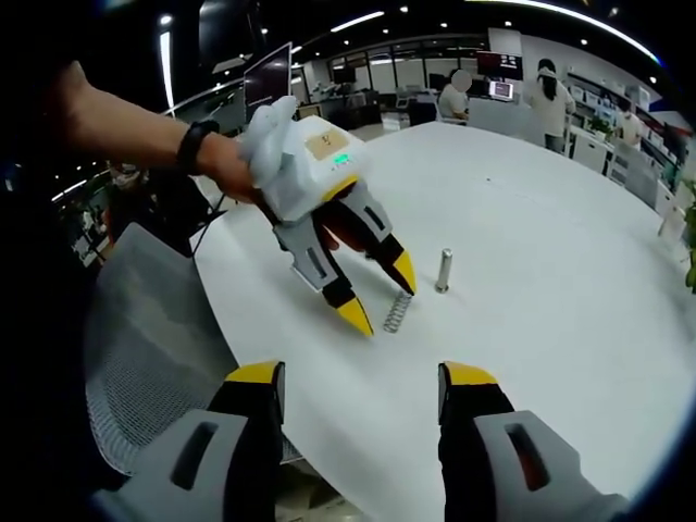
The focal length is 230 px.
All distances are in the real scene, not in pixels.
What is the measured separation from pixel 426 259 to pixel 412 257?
0.020 m

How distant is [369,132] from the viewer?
400.9 cm

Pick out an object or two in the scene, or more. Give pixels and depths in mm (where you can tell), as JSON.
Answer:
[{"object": "metal pin", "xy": [443, 271], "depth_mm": 240}, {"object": "mesh chair", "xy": [141, 359]}]

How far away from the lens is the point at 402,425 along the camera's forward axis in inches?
6.46

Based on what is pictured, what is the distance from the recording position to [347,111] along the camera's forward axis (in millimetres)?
4252

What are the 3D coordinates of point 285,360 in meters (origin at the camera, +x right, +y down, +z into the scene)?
(-0.077, 0.104, 0.229)

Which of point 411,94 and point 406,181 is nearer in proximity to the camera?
point 406,181

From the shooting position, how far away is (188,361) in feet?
0.836

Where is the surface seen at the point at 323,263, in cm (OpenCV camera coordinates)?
(-2.7, -0.2, 18.9)

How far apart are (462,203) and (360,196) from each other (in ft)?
0.907

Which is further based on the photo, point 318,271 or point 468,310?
point 468,310

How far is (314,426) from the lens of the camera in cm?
17.4

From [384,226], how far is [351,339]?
0.122m

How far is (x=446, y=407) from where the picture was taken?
7.1cm

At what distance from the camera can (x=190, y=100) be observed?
11.163 ft

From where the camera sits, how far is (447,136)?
75.0 centimetres

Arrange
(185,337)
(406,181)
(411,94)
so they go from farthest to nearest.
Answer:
1. (411,94)
2. (406,181)
3. (185,337)

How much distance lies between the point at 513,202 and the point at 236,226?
0.596m
